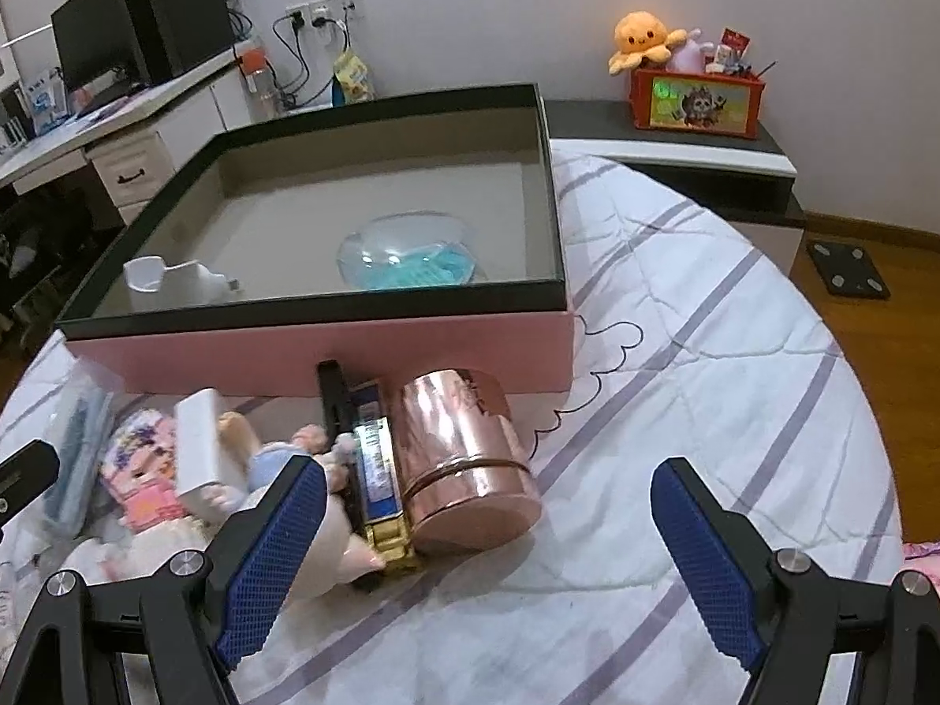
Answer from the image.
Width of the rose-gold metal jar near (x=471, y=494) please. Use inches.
About 1.6 inches
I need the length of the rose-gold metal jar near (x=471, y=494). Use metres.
About 0.063 metres
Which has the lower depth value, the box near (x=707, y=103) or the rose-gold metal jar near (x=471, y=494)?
The rose-gold metal jar
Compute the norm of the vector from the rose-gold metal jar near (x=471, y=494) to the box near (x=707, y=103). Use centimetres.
About 117.5 centimetres
